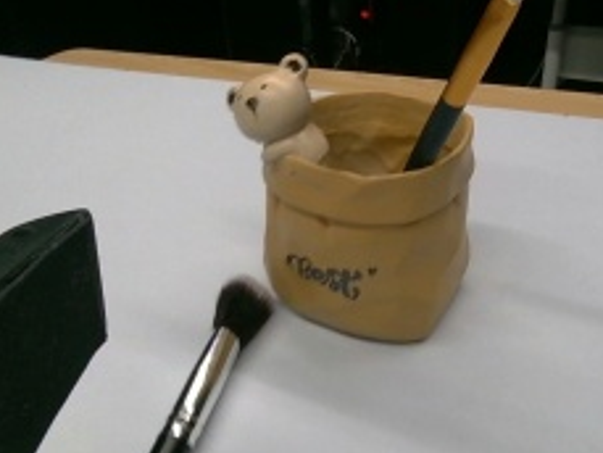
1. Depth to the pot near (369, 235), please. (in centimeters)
19.3 centimeters
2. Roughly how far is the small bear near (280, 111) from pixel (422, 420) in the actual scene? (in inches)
4.5 inches
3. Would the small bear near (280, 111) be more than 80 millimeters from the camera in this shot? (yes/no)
yes
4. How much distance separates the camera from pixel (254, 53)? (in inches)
63.0 inches
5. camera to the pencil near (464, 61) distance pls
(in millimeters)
145 millimeters
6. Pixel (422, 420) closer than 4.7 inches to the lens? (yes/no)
no
